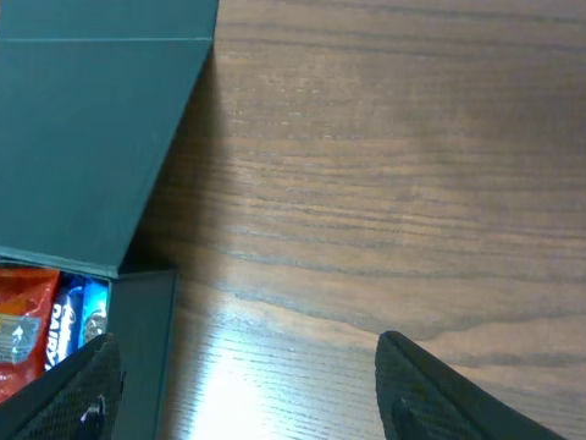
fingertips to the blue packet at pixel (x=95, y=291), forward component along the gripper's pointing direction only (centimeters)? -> 13.5 centimeters.
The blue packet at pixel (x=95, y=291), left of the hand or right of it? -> Left.
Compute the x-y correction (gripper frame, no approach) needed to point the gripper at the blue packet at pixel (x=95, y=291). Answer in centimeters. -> Left by 9.3 centimeters, down by 7.4 centimeters.
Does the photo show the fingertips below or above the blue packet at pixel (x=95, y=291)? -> Below.
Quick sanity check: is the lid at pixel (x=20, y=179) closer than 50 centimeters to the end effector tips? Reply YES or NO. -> YES.
